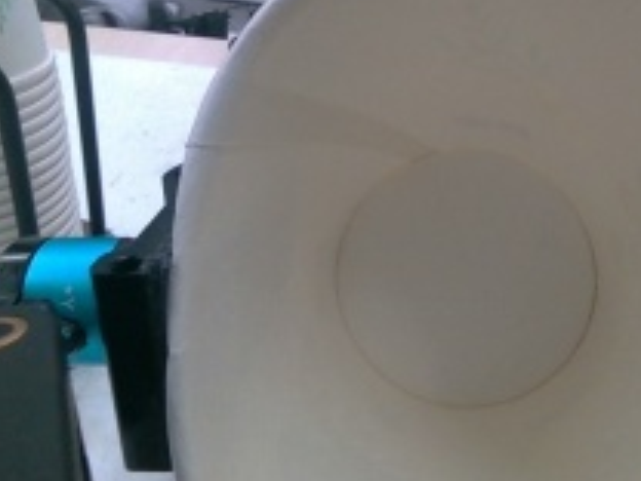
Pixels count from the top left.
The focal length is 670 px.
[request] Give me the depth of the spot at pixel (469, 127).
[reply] 95 millimeters.
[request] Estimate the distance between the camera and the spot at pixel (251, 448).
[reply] 87 millimeters.
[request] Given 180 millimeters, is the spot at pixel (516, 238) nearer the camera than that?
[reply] Yes.
